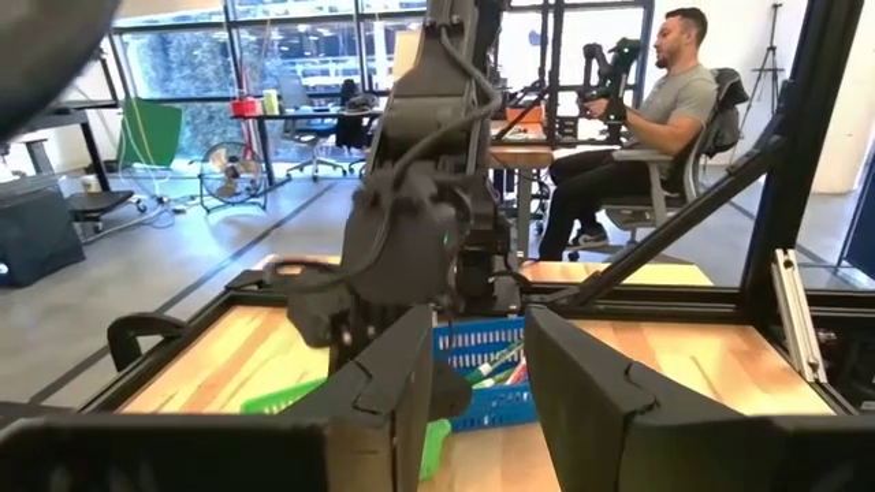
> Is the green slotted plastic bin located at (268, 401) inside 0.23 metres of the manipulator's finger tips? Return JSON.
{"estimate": false}
